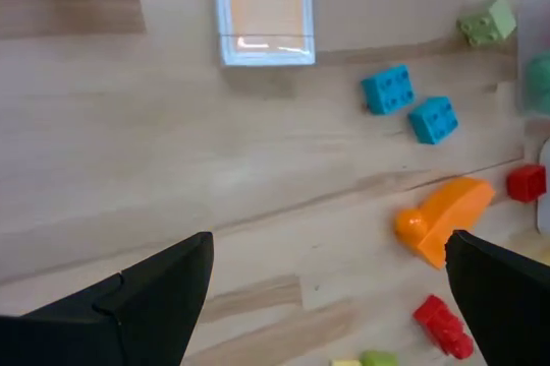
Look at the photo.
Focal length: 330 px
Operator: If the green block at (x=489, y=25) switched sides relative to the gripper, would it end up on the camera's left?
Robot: yes
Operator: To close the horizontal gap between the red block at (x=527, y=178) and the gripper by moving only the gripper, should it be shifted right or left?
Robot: right
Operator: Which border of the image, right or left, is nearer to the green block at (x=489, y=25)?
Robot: right
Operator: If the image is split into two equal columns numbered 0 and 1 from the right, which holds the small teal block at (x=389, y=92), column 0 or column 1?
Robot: column 0
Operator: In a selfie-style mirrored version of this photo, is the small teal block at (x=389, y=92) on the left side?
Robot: yes
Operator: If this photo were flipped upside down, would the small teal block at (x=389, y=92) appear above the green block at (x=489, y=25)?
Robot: yes
